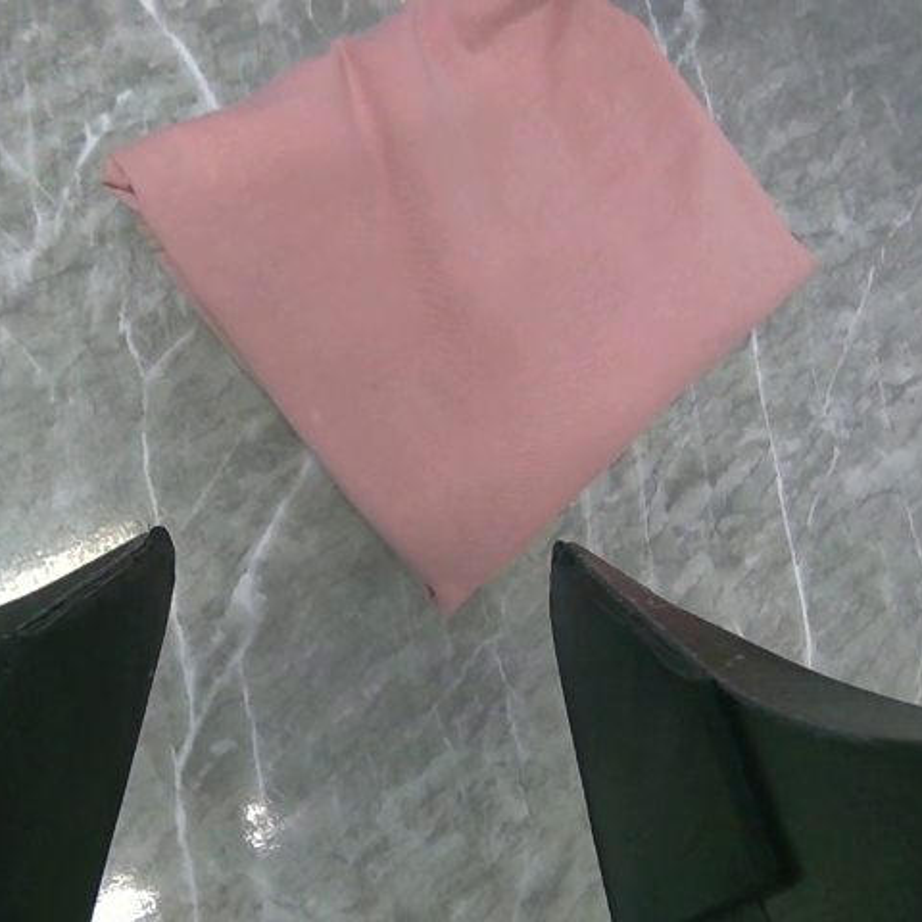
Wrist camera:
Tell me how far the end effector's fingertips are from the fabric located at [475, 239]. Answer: 21.7 centimetres
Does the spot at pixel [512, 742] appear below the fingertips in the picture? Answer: yes
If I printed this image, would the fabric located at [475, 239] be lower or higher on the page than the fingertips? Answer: higher
